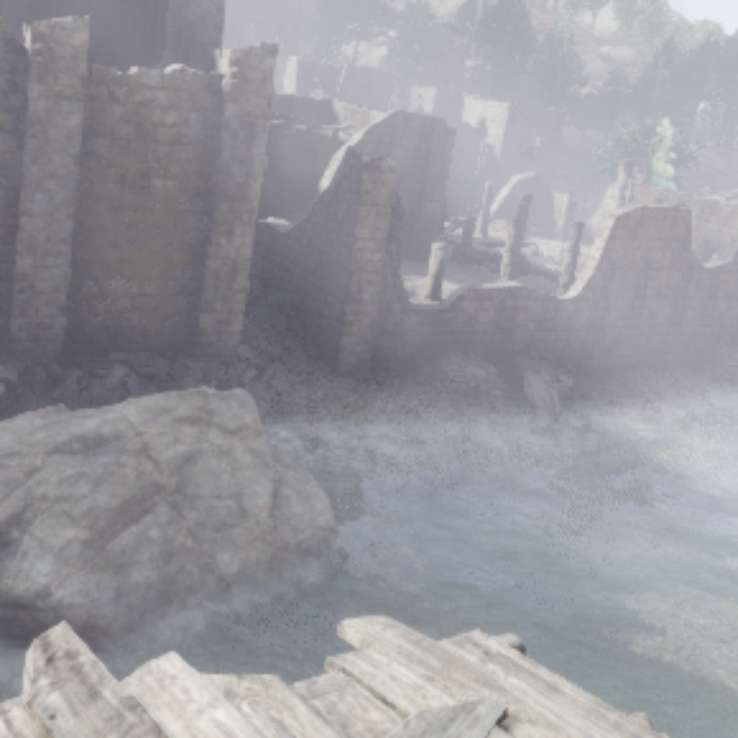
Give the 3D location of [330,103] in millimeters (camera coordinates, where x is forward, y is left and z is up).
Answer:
(45151, 2205, 15355)

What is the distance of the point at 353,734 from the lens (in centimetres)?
586

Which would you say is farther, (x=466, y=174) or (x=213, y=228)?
(x=466, y=174)

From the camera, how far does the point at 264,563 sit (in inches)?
650

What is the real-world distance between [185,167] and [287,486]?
938 centimetres

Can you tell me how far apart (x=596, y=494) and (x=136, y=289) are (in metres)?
14.6

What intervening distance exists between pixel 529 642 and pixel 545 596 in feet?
6.45

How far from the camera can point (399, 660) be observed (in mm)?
6928

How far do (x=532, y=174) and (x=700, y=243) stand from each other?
12210mm

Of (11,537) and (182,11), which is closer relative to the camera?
(11,537)

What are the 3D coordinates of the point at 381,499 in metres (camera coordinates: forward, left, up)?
(21.99, -0.31, -3.25)

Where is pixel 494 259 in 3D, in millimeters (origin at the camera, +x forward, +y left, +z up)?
(39872, -6123, 5590)

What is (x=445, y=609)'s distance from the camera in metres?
18.0

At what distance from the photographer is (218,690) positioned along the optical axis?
613 cm

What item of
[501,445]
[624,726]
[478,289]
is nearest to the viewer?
[624,726]

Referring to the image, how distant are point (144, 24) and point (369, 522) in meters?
19.8

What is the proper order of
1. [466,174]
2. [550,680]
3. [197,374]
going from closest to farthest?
[550,680], [197,374], [466,174]

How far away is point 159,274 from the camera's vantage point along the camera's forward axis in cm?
2261

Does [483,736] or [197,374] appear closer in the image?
[483,736]

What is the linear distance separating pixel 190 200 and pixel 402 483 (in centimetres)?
975

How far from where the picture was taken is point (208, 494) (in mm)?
16323

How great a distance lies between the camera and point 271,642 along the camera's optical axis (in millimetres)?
15867

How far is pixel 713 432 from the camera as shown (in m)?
31.5
